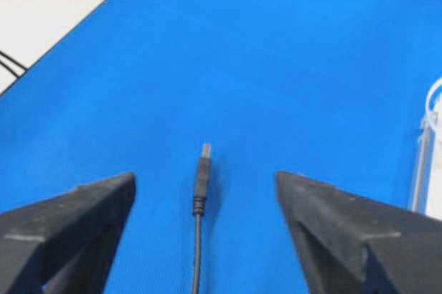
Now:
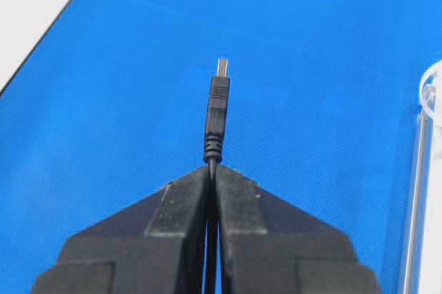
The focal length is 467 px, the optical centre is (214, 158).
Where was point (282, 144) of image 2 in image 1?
[290, 146]
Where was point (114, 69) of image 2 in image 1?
[138, 63]
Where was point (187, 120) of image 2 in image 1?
[203, 115]
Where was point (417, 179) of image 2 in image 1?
[416, 190]
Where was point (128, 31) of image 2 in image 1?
[154, 34]
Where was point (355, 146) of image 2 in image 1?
[359, 156]
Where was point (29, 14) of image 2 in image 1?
[62, 9]
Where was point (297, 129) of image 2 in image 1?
[306, 135]
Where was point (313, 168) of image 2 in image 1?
[319, 171]
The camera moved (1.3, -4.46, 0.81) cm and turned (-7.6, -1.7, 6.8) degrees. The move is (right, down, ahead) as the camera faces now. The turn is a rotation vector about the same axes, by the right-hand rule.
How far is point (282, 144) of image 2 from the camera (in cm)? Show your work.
Match in image 1: (290, 146)
Lens distortion: small
Corrected for the turn = (290, 146) rotated by (7.6, 1.7, -6.8) degrees = (300, 73)
Disparity in y = 73 − 144 = -71 px
Pixels from centre = 73 − 158 = -85 px
Depth = (focal length × move down − pixels from centre × move ahead) / disparity = (467 × (-4.46) − (-85) × 0.81) / (-71) = (-2082.82 − (-68.85)) / (-71) = -2013.97 / (-71) = 28.4 cm
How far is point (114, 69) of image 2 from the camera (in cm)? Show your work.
Match in image 1: (138, 63)
Lens distortion: small
Corrected for the turn = (138, 63) rotated by (7.6, 1.7, -6.8) degrees = (135, 6)
Disparity in y = 6 − 69 = -63 px
Pixels from centre = 6 − 158 = -152 px
Depth = (focal length × move down − pixels from centre × move ahead) / disparity = (467 × (-4.46) − (-152) × 0.81) / (-63) = (-2082.82 − (-123.12)) / (-63) = -1959.7 / (-63) = 31.1 cm
